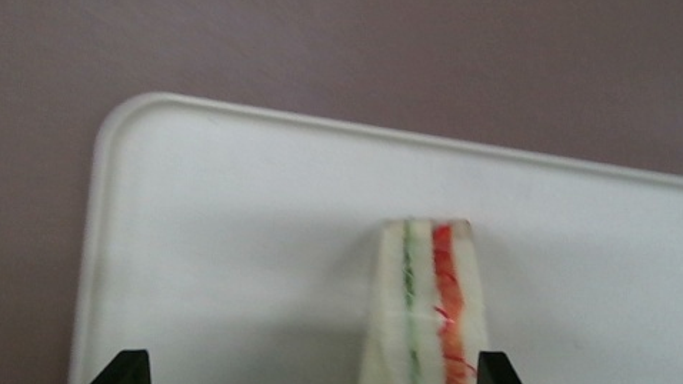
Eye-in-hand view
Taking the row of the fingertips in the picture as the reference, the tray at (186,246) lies above it.
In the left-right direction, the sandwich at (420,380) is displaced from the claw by 3.9 centimetres right.
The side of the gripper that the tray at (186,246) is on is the left.
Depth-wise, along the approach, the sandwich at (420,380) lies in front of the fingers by 6.8 centimetres.
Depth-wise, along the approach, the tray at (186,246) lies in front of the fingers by 14.0 centimetres.
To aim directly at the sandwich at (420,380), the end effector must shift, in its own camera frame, down.
